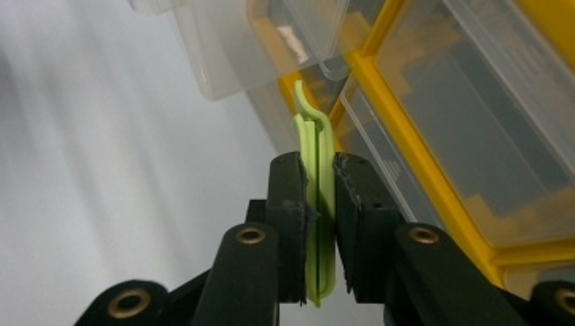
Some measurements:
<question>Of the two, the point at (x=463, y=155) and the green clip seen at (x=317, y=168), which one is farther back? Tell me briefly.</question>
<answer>That would be the point at (x=463, y=155).</answer>
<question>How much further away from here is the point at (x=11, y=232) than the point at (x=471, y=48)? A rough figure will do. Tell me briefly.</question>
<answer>My estimate is 0.12 meters.</answer>
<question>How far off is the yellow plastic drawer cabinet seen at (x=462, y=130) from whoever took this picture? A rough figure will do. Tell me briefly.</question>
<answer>About 0.15 meters.</answer>
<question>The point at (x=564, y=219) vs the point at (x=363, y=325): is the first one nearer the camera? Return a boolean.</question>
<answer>True</answer>
